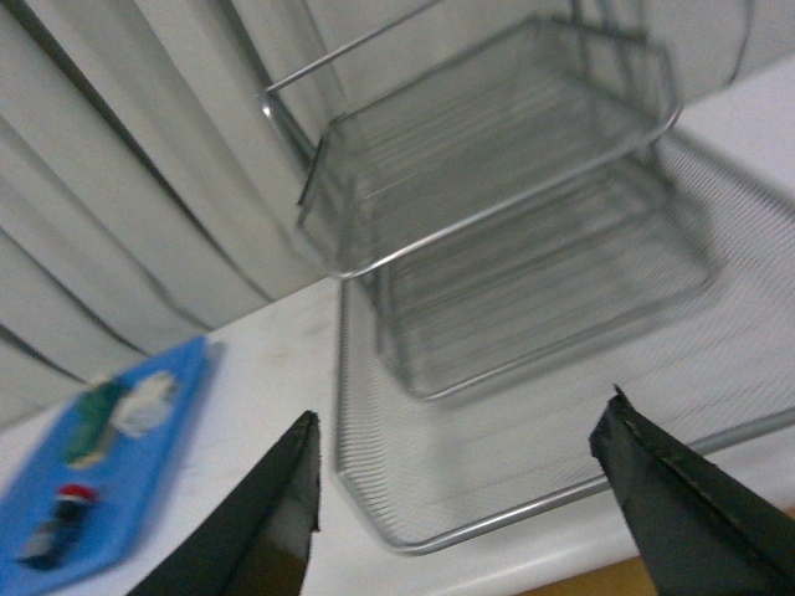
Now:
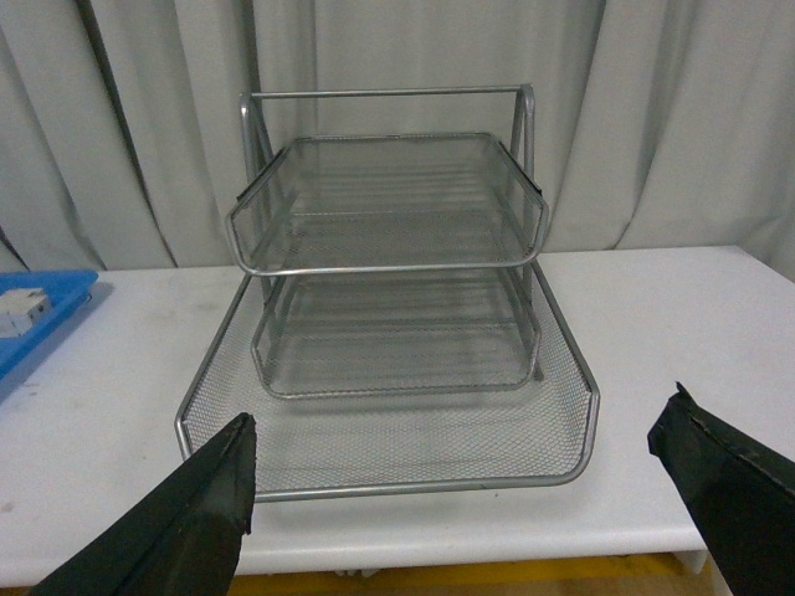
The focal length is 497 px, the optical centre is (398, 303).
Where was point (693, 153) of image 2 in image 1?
out of view
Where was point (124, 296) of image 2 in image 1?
[237, 349]
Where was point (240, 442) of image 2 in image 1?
on the gripper
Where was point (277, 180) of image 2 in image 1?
[330, 171]
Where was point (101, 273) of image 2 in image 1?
[209, 335]
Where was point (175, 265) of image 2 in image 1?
[270, 300]
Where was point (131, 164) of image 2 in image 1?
[189, 221]
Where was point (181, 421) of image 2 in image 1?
[338, 472]
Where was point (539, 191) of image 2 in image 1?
[643, 37]
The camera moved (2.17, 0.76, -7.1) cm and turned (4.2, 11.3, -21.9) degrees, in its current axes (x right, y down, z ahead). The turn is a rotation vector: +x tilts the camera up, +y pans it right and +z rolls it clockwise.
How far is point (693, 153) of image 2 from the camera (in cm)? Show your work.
Match in image 1: out of view, so can't triangulate
Estimated depth: about 66.5 cm
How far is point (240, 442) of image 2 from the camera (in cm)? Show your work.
Match in image 1: it moves with the camera, so can't triangulate
Estimated depth: about 9.0 cm
